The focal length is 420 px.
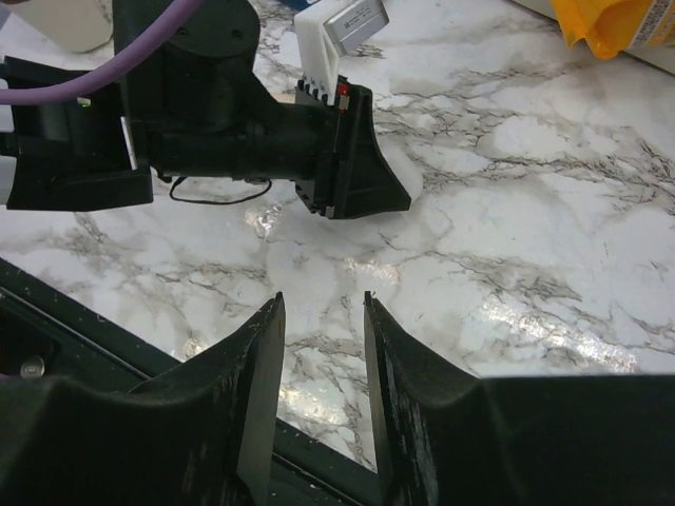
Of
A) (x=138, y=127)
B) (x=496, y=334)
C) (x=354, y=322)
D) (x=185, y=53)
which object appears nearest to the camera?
(x=185, y=53)

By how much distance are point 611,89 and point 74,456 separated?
1.555ft

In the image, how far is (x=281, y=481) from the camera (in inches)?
14.55

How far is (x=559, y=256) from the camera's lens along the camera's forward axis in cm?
35.9

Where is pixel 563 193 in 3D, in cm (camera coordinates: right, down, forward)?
(20.1, -5.6, 37.0)

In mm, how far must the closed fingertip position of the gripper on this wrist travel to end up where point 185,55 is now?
144

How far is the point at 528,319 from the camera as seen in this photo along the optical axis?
0.35 m

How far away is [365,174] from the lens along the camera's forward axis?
0.33 m

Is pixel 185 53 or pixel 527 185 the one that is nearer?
pixel 185 53

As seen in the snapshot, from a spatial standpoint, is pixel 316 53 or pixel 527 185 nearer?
pixel 316 53

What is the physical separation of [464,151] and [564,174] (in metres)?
0.09

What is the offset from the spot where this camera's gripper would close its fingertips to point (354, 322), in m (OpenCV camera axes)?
(0.020, 0.043, 0.237)

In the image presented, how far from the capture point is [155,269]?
0.44m

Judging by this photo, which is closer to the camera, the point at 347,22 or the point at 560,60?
the point at 347,22

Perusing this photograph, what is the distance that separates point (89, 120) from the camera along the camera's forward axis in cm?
23.3

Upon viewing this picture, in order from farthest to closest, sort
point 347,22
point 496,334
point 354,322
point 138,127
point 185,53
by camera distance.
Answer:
point 354,322
point 496,334
point 347,22
point 138,127
point 185,53

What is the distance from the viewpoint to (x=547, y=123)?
0.39 m

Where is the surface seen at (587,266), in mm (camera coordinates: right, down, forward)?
(213, 9, 353)

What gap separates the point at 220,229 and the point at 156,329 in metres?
0.12

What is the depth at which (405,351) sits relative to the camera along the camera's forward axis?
9.5cm

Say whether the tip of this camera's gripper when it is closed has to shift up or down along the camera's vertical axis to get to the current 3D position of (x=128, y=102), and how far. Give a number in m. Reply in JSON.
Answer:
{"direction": "up", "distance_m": 0.101}

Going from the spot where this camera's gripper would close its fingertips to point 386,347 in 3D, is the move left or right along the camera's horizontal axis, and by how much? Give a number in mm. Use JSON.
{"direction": "right", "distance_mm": 17}

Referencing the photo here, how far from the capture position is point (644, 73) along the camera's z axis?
1.239 ft

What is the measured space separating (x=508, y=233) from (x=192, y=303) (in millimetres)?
317

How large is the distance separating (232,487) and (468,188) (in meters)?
0.36

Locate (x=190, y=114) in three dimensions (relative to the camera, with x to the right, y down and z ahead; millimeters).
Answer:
(-85, -80, 233)

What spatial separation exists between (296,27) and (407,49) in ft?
0.64
